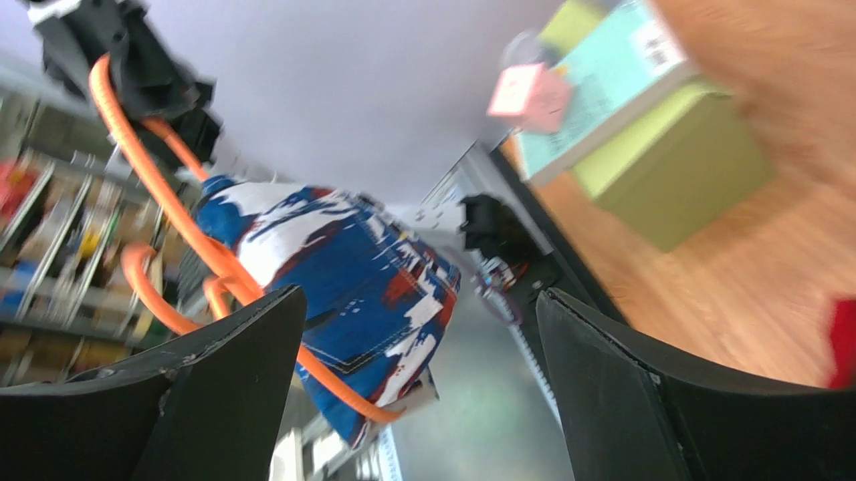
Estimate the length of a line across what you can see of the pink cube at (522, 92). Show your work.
Physical size: about 8.6 cm
Edge pixels: (496, 84), (565, 107)
Size in pixels = sqrt((565 - 496)^2 + (107 - 84)^2) = 73 px
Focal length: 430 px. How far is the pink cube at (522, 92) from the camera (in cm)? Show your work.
Depth = focal length * physical size / size in pixels = 430 * 8.6 / 73 = 50.7 cm
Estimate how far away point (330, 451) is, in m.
0.952
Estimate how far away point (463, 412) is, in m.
0.730
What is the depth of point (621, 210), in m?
0.483
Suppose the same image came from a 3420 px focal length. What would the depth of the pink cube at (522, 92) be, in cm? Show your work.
Depth = focal length * physical size / size in pixels = 3420 * 8.6 / 73 = 402.9 cm
